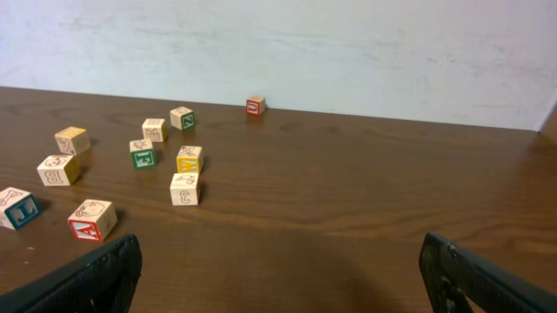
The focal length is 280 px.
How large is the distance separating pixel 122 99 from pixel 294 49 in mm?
378

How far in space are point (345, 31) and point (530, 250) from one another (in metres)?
0.430

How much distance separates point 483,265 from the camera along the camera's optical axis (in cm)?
7.0

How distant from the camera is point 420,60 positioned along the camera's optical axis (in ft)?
1.791

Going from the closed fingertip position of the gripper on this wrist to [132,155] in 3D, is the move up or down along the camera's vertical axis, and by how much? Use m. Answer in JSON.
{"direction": "up", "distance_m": 0.035}

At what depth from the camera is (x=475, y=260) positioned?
7.2 centimetres

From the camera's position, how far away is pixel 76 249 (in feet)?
0.921

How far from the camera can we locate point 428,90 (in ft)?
1.890

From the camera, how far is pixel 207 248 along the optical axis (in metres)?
0.294

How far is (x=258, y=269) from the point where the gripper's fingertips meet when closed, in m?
0.199

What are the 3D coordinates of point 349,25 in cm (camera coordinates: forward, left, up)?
(51.9, -13.6, 24.0)

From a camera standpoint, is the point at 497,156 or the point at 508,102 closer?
the point at 497,156

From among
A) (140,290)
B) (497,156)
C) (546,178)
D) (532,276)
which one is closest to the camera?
(140,290)

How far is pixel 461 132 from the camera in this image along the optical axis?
57.8cm

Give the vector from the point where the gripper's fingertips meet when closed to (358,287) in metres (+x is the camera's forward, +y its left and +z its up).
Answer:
(0.173, -0.079, -0.091)

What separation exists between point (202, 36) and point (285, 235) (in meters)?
0.420

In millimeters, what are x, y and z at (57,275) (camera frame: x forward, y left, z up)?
(66, 51, -28)

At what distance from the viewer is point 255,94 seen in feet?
1.962

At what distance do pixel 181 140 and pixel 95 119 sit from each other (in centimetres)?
18.3

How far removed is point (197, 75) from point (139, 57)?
0.390ft

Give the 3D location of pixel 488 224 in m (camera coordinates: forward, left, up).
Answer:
(0.352, -0.268, -0.088)

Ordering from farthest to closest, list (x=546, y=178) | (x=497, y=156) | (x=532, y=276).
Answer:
(x=497, y=156) → (x=546, y=178) → (x=532, y=276)

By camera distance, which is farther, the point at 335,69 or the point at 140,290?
the point at 335,69

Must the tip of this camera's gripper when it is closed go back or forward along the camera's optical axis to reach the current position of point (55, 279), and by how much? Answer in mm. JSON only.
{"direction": "back", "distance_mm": 31}

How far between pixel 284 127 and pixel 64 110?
16.64 inches

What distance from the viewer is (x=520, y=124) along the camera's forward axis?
60.7 centimetres
